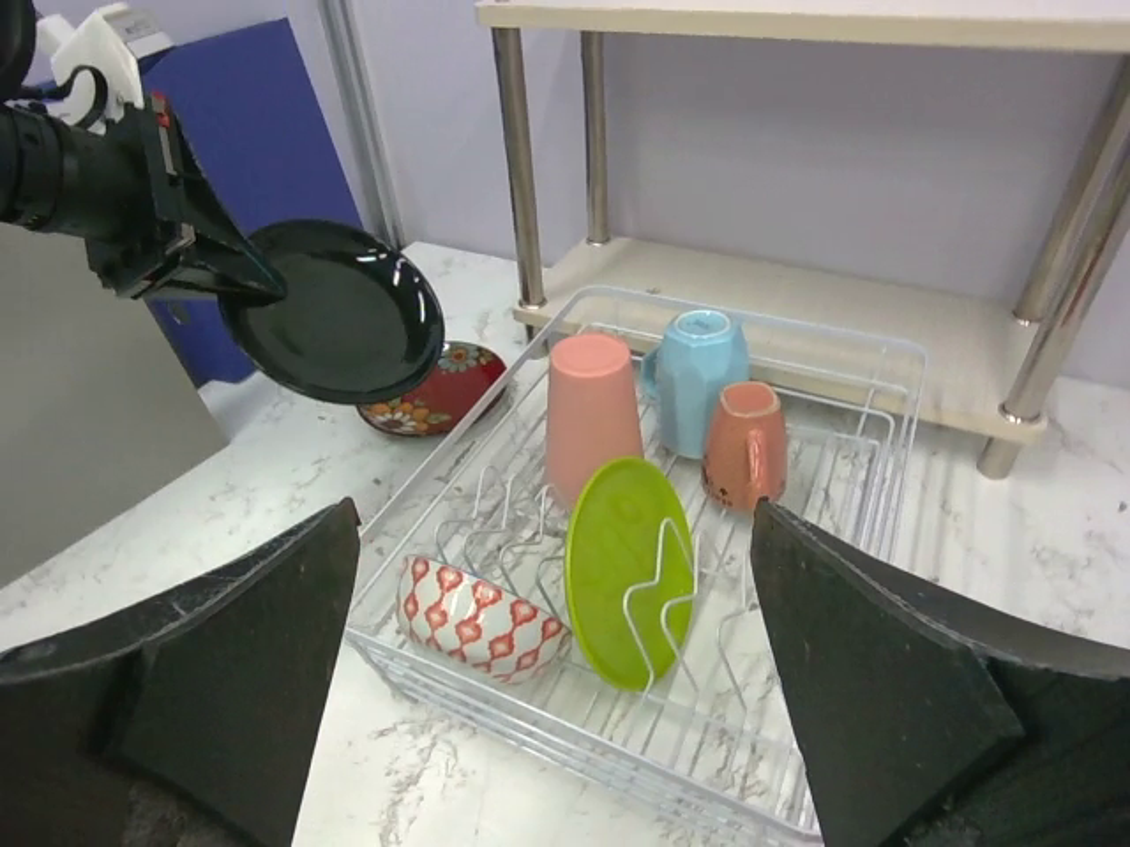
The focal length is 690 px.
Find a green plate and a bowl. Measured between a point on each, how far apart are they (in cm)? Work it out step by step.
Green plate: at (625, 502), depth: about 45.6 cm
Bowl: at (452, 613), depth: about 38.2 cm
Difference in the image plane: about 11.6 cm
Depth difference = 45.6 - 38.2 = 7.4 cm
Straight-line distance = sqrt(difference in the image plane^2 + depth difference^2) = sqrt(11.6^2 + 7.4^2) = 13.8 cm
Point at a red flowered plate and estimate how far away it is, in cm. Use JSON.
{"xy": [468, 369], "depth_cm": 74.7}
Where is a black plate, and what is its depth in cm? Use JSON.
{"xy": [355, 334], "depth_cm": 47.9}
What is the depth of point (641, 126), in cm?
75.6
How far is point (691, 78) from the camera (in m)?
0.70
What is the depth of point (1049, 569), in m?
0.52
